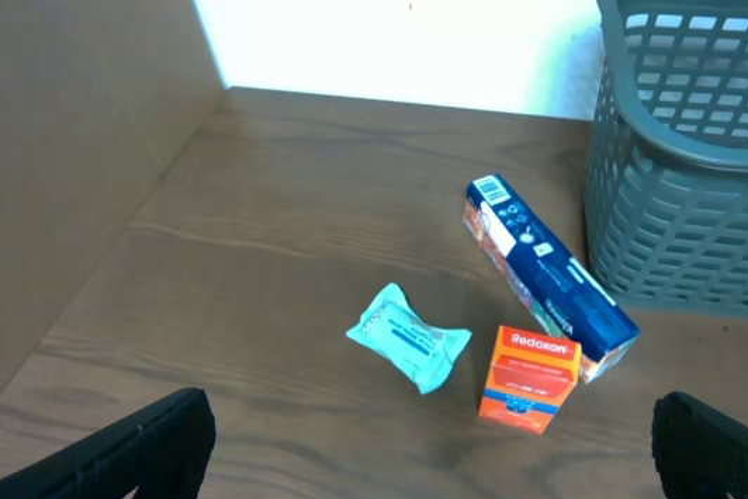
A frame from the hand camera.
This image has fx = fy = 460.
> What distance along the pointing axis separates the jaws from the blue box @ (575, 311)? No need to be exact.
13 inches
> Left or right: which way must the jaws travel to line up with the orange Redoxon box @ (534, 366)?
right
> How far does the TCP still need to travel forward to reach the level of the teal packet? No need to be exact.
13 inches
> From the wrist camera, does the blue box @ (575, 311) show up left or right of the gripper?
right
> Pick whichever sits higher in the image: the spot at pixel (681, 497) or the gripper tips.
the gripper tips
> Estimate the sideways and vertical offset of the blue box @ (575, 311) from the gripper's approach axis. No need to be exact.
right 6 inches; down 7 inches
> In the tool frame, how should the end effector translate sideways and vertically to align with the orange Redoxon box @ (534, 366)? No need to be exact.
right 3 inches; down 7 inches
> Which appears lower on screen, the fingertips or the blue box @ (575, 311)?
the fingertips
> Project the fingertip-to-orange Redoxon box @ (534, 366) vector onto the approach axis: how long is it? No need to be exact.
8 inches
